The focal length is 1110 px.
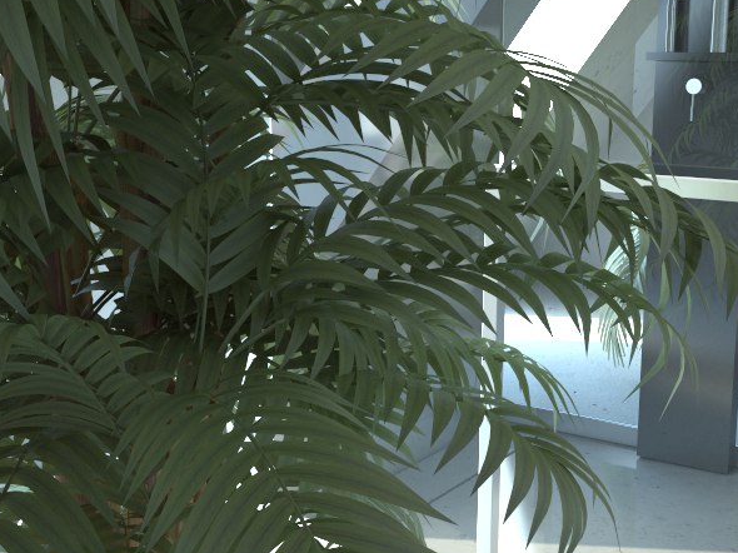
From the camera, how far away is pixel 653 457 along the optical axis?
193 centimetres

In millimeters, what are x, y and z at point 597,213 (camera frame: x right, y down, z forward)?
(164, -45, 788)

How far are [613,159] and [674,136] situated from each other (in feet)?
0.38

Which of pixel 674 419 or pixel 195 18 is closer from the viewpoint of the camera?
pixel 195 18

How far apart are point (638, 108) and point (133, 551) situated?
4.26ft

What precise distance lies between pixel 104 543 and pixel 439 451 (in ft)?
4.67

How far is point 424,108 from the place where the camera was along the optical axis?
812 millimetres

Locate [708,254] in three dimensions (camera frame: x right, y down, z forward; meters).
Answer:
(0.57, -0.04, 1.82)

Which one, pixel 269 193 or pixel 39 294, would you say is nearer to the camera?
pixel 39 294

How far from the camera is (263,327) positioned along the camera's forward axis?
0.82m

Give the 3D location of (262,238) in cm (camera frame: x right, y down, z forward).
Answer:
(-8, -3, 83)

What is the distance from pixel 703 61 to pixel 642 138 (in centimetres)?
16

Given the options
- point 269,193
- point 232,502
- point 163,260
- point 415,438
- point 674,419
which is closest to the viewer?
point 232,502

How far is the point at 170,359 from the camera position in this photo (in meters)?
0.81

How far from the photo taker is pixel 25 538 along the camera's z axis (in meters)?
0.74

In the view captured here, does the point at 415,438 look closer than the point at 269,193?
No

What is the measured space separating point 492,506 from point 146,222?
4.41 ft

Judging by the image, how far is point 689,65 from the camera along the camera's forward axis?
1790 millimetres

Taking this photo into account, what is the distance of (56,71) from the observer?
0.91 metres

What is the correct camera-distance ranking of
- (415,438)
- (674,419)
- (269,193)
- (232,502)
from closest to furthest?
(232,502), (269,193), (674,419), (415,438)

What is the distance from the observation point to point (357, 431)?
31.9 inches

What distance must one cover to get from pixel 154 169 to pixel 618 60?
4.10 ft

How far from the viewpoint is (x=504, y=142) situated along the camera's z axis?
0.82 m
